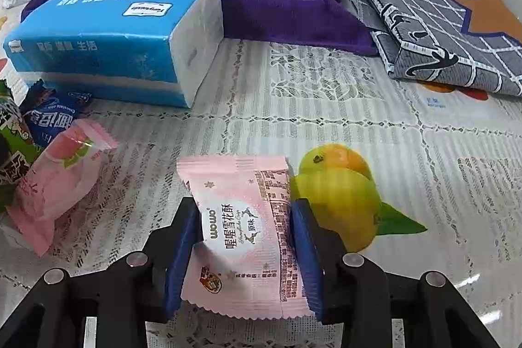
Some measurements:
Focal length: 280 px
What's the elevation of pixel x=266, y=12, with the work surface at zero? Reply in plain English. Its height is 2.7 cm.
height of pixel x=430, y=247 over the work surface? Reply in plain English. It's 0.0 cm up.
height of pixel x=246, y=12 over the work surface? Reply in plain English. Its height is 2.6 cm.
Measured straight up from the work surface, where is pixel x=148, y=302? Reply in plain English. It's 4.1 cm up.
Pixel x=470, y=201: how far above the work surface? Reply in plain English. It's 0.0 cm up.
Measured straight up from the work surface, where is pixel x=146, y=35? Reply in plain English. Its height is 5.4 cm.
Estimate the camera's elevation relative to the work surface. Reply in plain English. It's 11.9 cm up.
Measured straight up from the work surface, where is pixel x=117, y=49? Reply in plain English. It's 4.6 cm up.
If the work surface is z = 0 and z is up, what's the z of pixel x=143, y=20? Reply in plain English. Its height is 5.7 cm.
